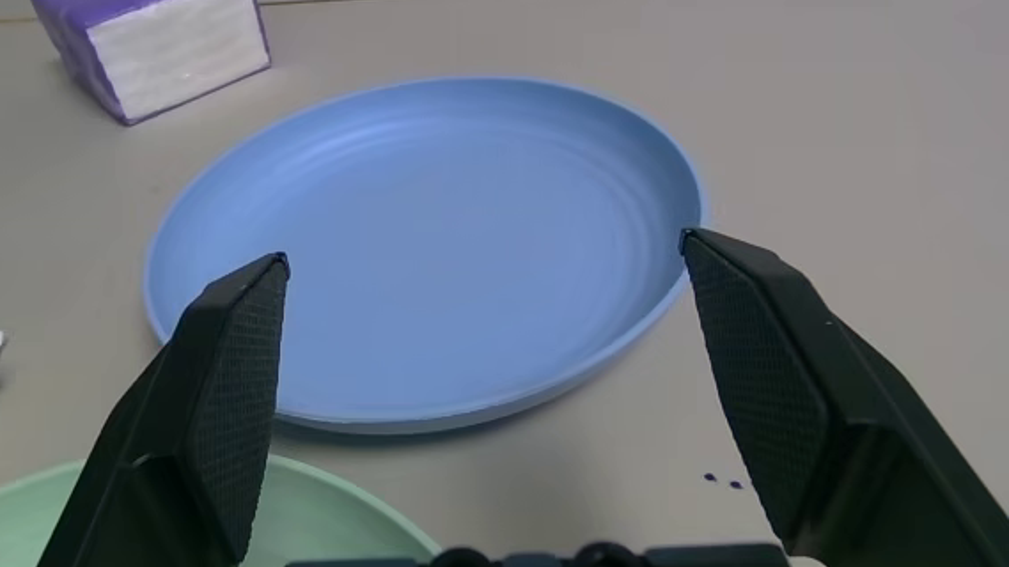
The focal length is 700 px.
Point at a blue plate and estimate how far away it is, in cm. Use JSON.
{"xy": [474, 231], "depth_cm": 27.4}
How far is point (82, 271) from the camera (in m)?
0.293
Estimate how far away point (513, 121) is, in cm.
31.9
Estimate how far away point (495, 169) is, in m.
0.301
